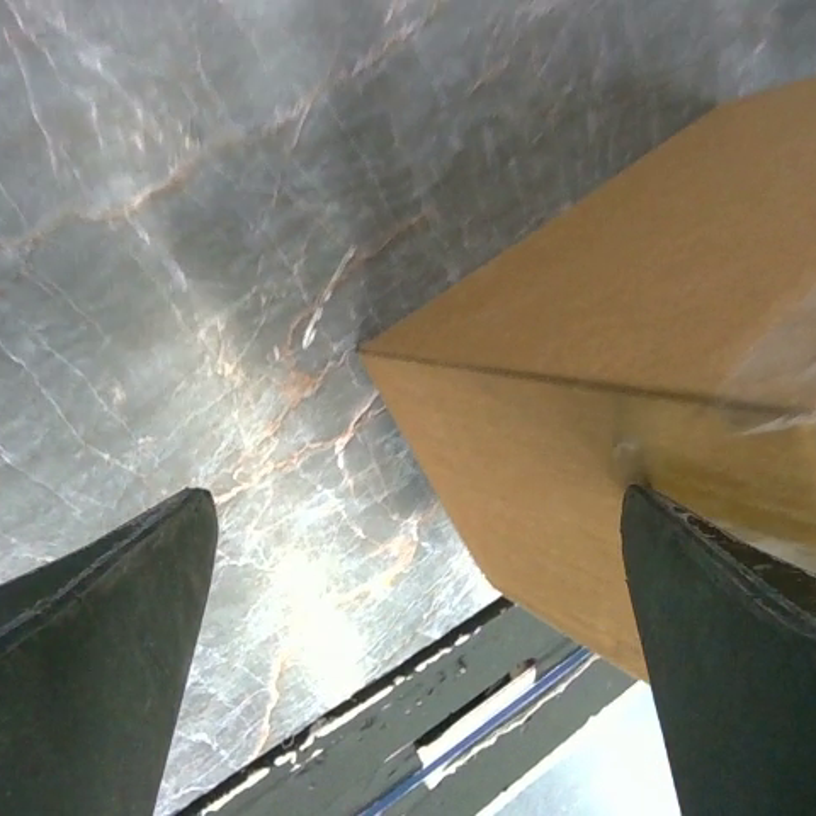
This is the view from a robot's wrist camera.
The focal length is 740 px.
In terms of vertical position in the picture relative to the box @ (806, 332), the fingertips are further down.
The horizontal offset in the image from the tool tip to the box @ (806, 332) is 6.5 centimeters to the right.
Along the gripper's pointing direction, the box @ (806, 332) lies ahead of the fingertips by 0.5 centimeters.
